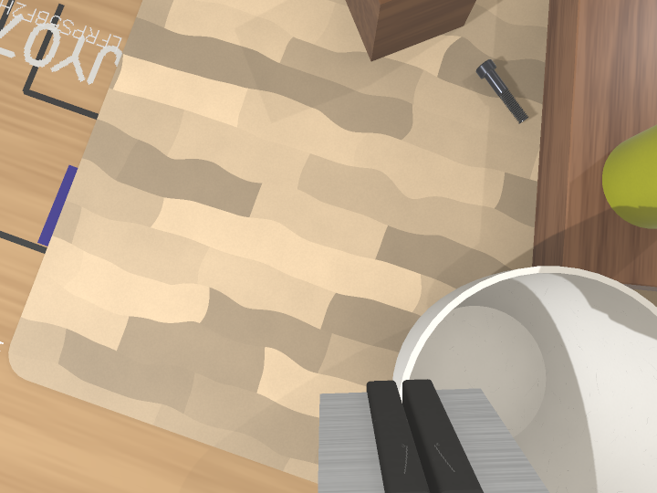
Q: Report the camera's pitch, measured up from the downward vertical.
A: approx. 5°
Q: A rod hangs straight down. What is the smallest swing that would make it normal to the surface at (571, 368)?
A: approx. 76°
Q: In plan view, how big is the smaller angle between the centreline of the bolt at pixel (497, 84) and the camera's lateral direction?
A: approx. 56°
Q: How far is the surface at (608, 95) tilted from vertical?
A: approx. 90°
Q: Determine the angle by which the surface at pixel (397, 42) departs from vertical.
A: approx. 0°
